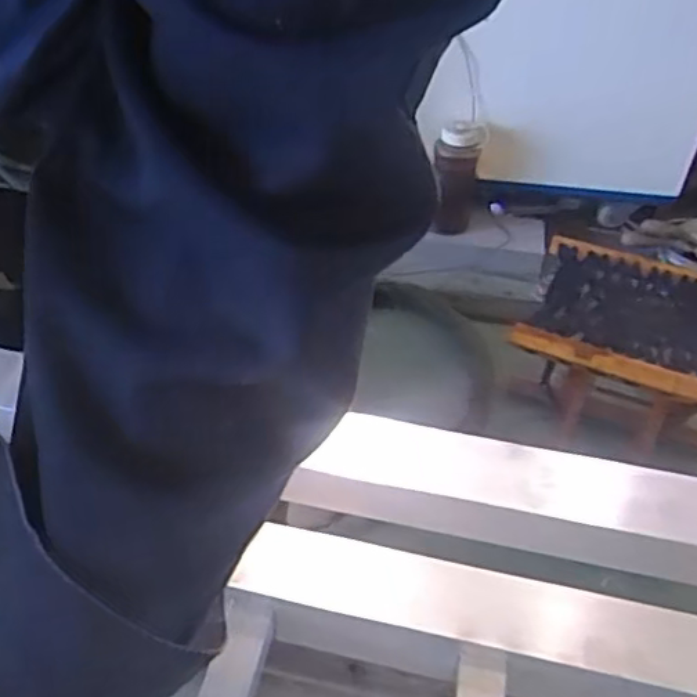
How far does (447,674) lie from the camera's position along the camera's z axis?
0.454 m

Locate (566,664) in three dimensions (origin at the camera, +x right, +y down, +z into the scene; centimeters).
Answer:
(11.4, 16.7, 42.2)

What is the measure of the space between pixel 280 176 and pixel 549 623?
0.305m

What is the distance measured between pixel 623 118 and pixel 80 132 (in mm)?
1265

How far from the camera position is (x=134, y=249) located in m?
0.256

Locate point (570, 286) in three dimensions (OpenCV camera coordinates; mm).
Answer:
(275, -74, 1042)

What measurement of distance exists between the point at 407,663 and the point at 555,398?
0.732 m

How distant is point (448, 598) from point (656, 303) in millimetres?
661

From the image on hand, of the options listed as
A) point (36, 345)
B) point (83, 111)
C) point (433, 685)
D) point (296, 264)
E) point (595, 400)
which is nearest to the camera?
point (296, 264)

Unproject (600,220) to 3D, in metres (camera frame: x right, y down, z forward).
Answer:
(0.464, -0.232, 1.557)

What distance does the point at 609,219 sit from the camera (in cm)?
154.3

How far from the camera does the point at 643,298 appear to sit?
1005mm

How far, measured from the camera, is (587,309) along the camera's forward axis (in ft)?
3.318

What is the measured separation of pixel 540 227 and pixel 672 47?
338 mm

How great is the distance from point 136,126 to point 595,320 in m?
0.825

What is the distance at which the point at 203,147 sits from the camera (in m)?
0.237

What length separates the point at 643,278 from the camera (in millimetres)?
1028

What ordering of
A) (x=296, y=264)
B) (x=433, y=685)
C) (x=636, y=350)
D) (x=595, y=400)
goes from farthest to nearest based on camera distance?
1. (x=595, y=400)
2. (x=636, y=350)
3. (x=433, y=685)
4. (x=296, y=264)

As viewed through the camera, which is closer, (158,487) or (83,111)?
(158,487)

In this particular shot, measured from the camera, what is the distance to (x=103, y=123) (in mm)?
285

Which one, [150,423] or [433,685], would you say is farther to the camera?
[433,685]

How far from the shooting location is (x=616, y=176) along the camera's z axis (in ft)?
4.645

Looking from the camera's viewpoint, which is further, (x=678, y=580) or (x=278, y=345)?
(x=678, y=580)
